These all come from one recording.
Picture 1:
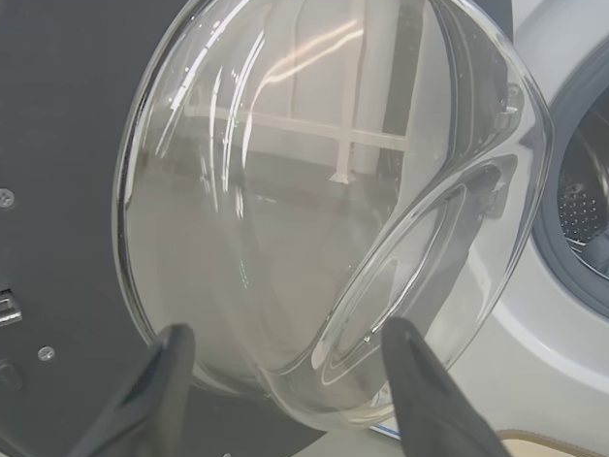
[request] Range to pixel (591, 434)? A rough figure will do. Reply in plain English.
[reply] From the lens, pixel (591, 434) is about 521 mm away.
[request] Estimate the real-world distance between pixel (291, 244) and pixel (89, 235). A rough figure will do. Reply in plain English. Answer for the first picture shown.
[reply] Straight-line distance, pixel (291, 244) to pixel (89, 235): 96 mm.
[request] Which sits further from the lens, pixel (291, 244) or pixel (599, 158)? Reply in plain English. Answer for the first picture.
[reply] For pixel (599, 158) versus pixel (291, 244), the deeper object is pixel (599, 158).
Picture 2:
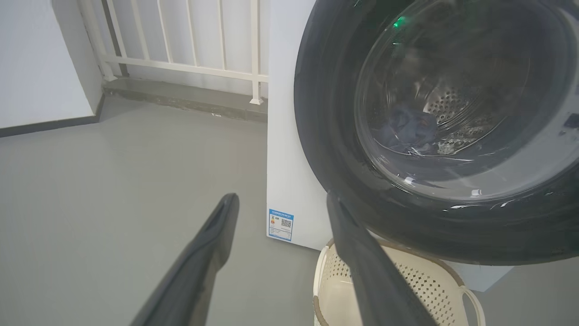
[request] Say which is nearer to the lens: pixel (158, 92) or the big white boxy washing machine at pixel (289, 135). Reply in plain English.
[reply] Checking pixel (158, 92) against the big white boxy washing machine at pixel (289, 135), the one with less depth is the big white boxy washing machine at pixel (289, 135).
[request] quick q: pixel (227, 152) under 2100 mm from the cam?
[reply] yes
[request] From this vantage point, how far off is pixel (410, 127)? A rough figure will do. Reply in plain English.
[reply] The distance from the camera to pixel (410, 127) is 473 mm.
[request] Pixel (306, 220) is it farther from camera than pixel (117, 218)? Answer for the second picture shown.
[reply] no
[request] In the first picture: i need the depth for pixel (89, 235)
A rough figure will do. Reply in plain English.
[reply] Pixel (89, 235) appears at a camera distance of 205 mm.
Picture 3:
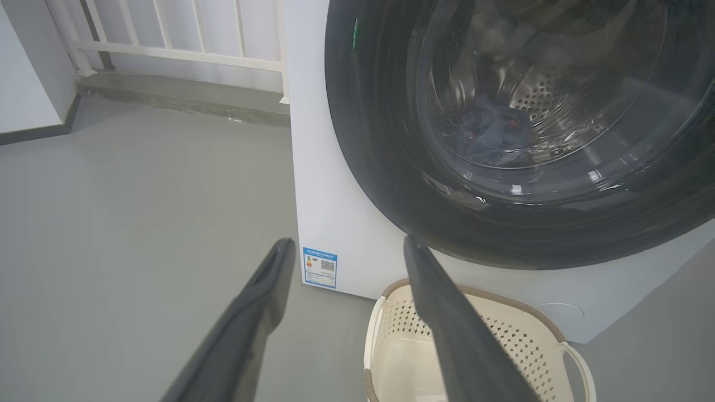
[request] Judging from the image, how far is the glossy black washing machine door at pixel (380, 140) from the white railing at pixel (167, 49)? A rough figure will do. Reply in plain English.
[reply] The Euclidean distance from the glossy black washing machine door at pixel (380, 140) to the white railing at pixel (167, 49) measures 1143 mm.
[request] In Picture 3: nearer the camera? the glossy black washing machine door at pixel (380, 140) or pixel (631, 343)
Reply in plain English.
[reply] Of the two, the glossy black washing machine door at pixel (380, 140) and pixel (631, 343), the one nearest the camera is the glossy black washing machine door at pixel (380, 140).
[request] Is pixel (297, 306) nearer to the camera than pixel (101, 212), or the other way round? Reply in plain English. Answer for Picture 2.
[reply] In the depth comparison of pixel (101, 212) and pixel (297, 306), the closer one is pixel (297, 306).
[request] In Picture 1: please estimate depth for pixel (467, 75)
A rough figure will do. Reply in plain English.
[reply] The camera is separated from pixel (467, 75) by 296 mm.
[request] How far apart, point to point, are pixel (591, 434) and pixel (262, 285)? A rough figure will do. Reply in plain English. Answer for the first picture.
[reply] Measured point to point, pixel (591, 434) and pixel (262, 285) are 494 mm apart.
